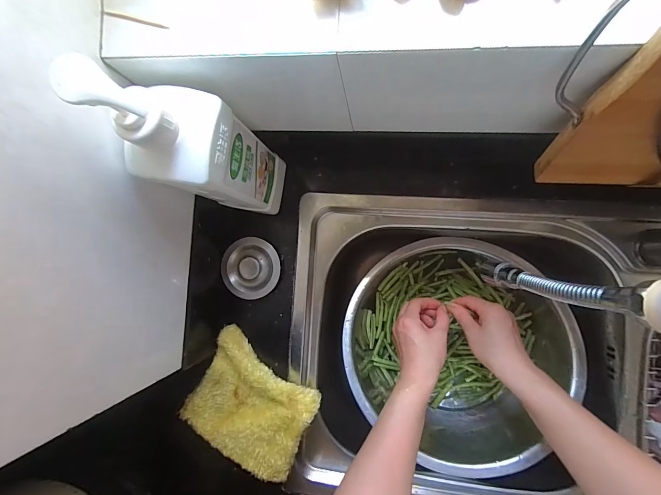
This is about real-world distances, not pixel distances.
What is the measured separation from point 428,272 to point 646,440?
334 millimetres

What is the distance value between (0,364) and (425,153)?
442 millimetres

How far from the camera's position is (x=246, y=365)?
1.422 ft

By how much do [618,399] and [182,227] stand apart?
0.581 m

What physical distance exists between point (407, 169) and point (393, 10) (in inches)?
9.16

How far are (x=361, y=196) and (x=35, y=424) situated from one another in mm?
387

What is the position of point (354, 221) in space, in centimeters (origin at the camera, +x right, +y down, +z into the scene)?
(3.3, -3.7, 45.7)

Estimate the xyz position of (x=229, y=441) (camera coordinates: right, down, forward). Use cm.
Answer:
(-13.5, 26.0, 43.8)

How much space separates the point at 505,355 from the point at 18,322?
17.40 inches

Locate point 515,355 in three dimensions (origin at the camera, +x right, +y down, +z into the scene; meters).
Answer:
(0.212, 0.123, 0.373)

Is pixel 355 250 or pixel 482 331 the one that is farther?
pixel 355 250

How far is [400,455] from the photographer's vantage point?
36.3 centimetres

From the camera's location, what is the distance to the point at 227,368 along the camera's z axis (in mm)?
448

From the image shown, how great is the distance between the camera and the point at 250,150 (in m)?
0.335

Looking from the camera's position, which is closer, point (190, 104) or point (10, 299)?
point (10, 299)

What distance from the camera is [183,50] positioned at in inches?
9.64

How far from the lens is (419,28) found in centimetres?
22.1

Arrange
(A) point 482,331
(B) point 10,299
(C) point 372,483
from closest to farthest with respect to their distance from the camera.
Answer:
(B) point 10,299 < (C) point 372,483 < (A) point 482,331

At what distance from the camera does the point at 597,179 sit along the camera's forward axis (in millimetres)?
310

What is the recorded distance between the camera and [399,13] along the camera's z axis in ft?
0.725

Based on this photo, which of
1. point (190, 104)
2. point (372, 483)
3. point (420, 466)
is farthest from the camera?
point (420, 466)

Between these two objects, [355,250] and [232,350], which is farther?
[355,250]

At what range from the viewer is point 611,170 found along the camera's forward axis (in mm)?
299
